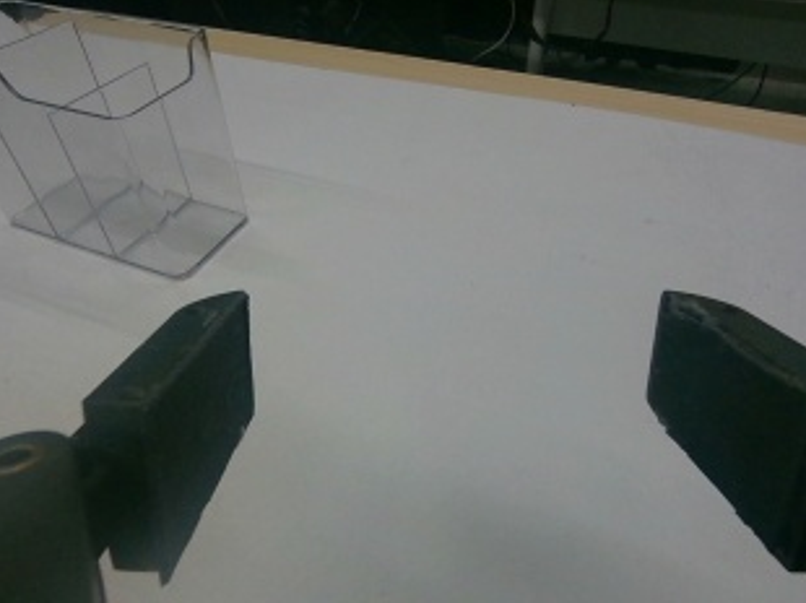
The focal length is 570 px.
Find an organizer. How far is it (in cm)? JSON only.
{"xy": [76, 136], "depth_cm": 23.2}
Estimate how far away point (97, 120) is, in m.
0.220
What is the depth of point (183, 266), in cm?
28.0
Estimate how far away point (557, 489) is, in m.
0.197
